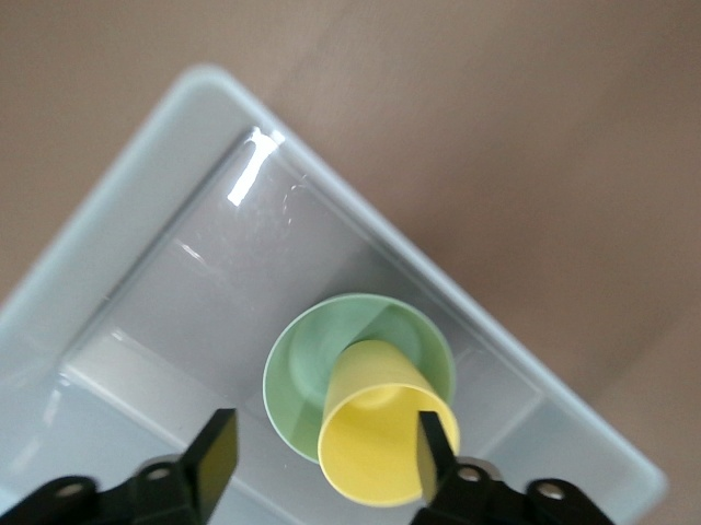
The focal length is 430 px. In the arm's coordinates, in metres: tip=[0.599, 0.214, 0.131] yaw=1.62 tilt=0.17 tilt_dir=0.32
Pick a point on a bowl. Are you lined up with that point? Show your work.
Bowl: pixel (301, 366)
Spot straight below the gripper: (329, 306)
Gap right in the picture ≈ -0.022 m
Gap up in the picture ≈ -0.045 m
Picture right, in the arm's axes = (cos(yaw), sin(yaw)) = (cos(1.62), sin(1.62)) = (-0.049, 0.999)
Picture up, in the arm's axes = (-sin(yaw), cos(yaw)) = (-0.999, -0.049)
Move = gap right × picture right + gap up × picture up = -0.022 × (-0.049, 0.999) + (-0.045) × (-0.999, -0.049) = (0.046, -0.020) m
Goal = tip + move = (0.599, 0.214) + (0.046, -0.020) = (0.645, 0.194) m
Length of the move = √(0.046² + (-0.020)²) = 0.050 m
Lined up (within 0.02 m)? 0.050 ≥ 0.02, so no
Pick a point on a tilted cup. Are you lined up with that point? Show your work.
Tilted cup: pixel (378, 439)
Spot straight below the gripper: (329, 306)
Gap right in the picture ≈ 0.029 m
Gap up in the picture ≈ -0.075 m
Picture right, in the arm's axes = (cos(yaw), sin(yaw)) = (cos(1.62), sin(1.62)) = (-0.049, 0.999)
Picture up, in the arm's axes = (-sin(yaw), cos(yaw)) = (-0.999, -0.049)
Move = gap right × picture right + gap up × picture up = 0.029 × (-0.049, 0.999) + (-0.075) × (-0.999, -0.049) = (0.074, 0.033) m
Goal = tip + move = (0.599, 0.214) + (0.074, 0.033) = (0.673, 0.247) m
Length of the move = √(0.074² + 0.033²) = 0.081 m
Lined up (within 0.02 m)? 0.081 ≥ 0.02, so no
